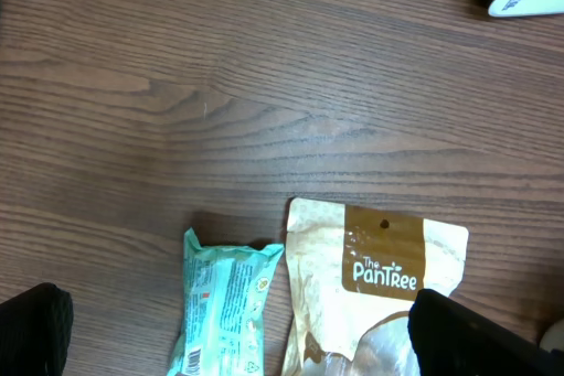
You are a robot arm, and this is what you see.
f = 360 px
How far apart are the fingertips and the teal packet? (in centimeters)

18cm

Is 10cm more than the distance from the fingertips to the PanTree pouch at 366,255? (Y/N)

N

